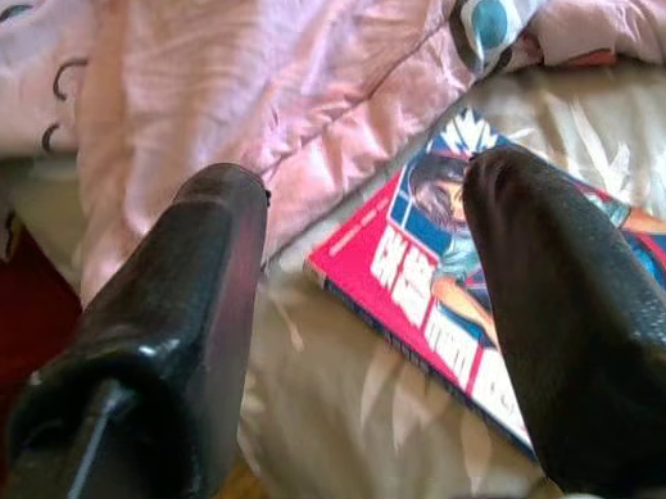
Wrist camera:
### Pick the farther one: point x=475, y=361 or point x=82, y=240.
point x=82, y=240

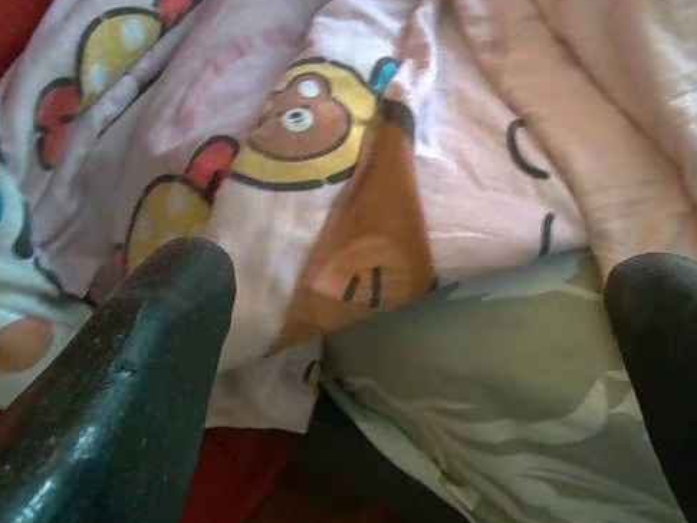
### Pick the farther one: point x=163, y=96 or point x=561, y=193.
point x=163, y=96

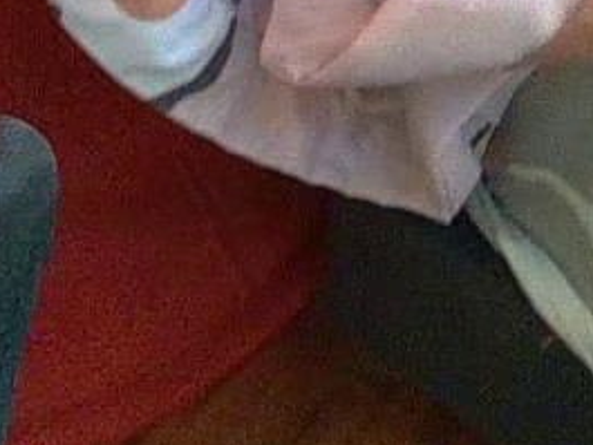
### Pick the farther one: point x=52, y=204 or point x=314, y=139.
point x=314, y=139

